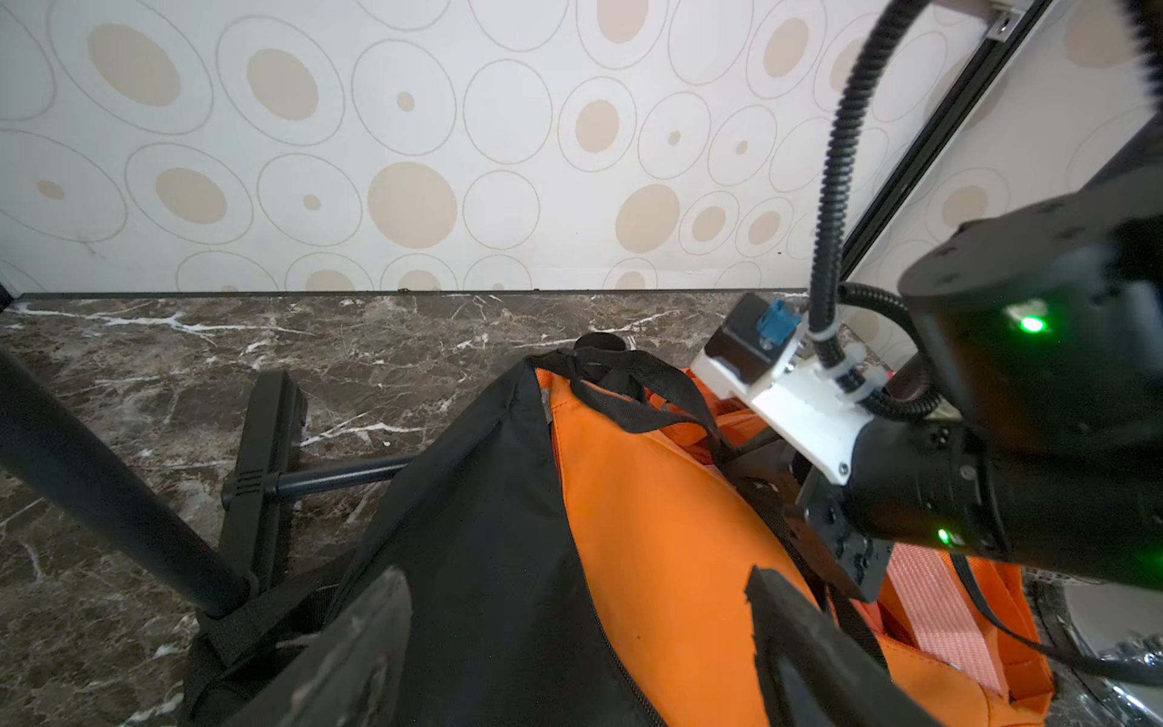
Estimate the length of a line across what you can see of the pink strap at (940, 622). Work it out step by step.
Physical size: about 4.1 cm
Opposite edges: (915, 636), (968, 609)
Size in the image = sqrt((968 - 915)^2 + (636 - 609)^2) = 59 px
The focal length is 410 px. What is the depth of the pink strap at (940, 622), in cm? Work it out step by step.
Depth = focal length * physical size / size in the image = 410 * 4.1 / 59 = 28.5 cm
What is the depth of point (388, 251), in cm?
54.2
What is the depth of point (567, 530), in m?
0.280
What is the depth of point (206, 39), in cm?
36.2
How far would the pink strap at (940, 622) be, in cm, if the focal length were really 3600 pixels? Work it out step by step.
Depth = focal length * physical size / size in the image = 3600 * 4.1 / 59 = 250.2 cm
